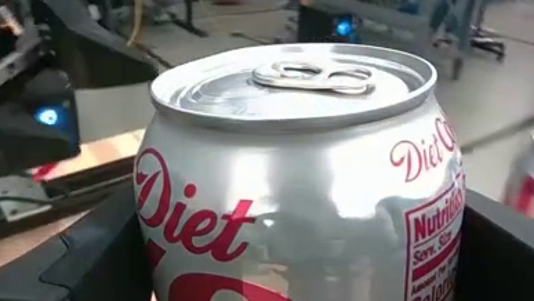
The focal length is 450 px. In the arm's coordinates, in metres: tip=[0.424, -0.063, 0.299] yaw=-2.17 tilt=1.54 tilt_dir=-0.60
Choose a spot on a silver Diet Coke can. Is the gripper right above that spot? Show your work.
Silver Diet Coke can: at (290, 225)
Spot straight below the gripper: (309, 202)
Error right in the picture ≈ -0.006 m
Error up in the picture ≈ -0.037 m
Picture right, in the arm's axes = (cos(yaw), sin(yaw)) = (cos(-2.17), sin(-2.17)) = (-0.564, -0.826)
Picture up, in the arm's axes = (-sin(yaw), cos(yaw)) = (0.826, -0.564)
Move = error right · picture right + error up · picture up = -0.006 · (-0.564, -0.826) + (-0.037) · (0.826, -0.564) = (-0.027, 0.026) m
New position = tip + move = (0.424, -0.063) + (-0.027, 0.026) = (0.397, -0.037) m
Distance to move = √((-0.027)² + 0.026²) = 0.037 m
Lined up (within 0.02 m)? 0.037 ≥ 0.02, so no
